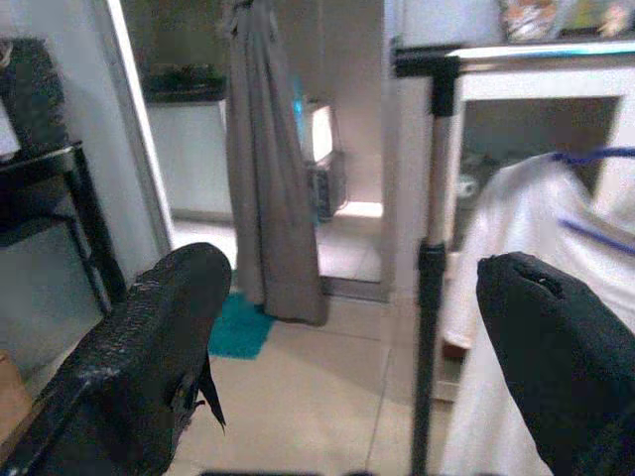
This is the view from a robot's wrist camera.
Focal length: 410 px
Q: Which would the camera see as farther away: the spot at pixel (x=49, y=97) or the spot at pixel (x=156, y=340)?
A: The spot at pixel (x=49, y=97).
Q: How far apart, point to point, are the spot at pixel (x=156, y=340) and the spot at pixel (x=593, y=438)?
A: 7.3 cm.
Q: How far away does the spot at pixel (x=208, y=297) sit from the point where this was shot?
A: 8.7 cm.
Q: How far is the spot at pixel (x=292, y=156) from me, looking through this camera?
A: 107.5 cm.
